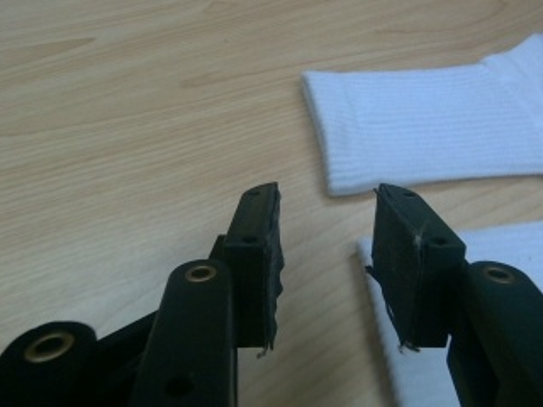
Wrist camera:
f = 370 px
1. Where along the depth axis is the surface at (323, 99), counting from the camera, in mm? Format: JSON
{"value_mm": 173}
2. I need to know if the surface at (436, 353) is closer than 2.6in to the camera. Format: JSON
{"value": false}
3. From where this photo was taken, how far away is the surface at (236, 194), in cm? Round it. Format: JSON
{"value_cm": 16}
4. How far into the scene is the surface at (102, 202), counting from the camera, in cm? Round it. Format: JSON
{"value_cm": 16}
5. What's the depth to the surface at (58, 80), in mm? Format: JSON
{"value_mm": 192}
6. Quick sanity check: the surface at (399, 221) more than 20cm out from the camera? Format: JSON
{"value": false}
